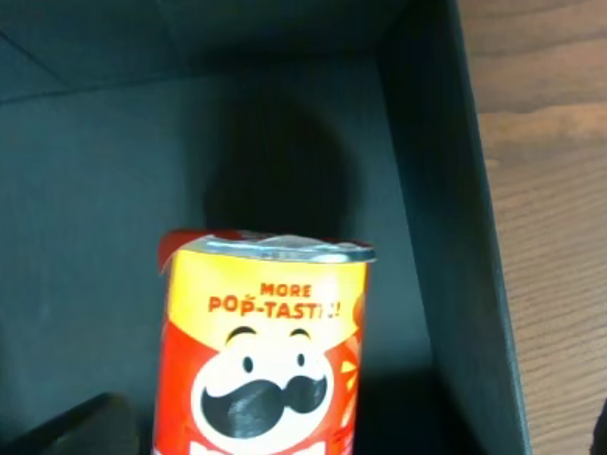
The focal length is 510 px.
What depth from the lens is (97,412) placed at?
0.293 ft

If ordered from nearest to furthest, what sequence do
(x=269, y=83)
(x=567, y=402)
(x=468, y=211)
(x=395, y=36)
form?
1. (x=468, y=211)
2. (x=395, y=36)
3. (x=269, y=83)
4. (x=567, y=402)

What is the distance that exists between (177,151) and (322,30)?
0.073 meters

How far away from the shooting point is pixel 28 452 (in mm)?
73

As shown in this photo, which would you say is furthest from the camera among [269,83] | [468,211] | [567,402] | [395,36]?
[567,402]

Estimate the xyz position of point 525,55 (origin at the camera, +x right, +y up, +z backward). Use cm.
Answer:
(9.9, 7.7, -21.8)

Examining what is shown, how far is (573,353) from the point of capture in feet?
0.746

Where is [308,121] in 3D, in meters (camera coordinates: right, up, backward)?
(0.003, 0.043, -0.208)

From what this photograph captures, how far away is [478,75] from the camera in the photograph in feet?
0.709

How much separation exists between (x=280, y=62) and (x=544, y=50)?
0.119 meters

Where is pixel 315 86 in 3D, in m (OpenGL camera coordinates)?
(0.006, 0.057, -0.208)

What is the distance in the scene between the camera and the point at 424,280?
0.207m

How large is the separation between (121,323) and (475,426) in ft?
0.466

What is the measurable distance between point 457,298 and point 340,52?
10.7 cm

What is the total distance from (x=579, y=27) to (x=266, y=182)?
0.160 m

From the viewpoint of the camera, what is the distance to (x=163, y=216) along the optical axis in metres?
0.204

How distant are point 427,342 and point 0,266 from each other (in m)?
0.172

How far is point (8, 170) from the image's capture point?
0.198 metres

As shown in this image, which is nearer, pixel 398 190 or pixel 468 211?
pixel 468 211

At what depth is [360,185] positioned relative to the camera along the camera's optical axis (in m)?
0.212

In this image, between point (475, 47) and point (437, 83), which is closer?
point (437, 83)

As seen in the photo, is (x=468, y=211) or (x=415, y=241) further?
(x=415, y=241)

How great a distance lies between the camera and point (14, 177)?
0.650ft
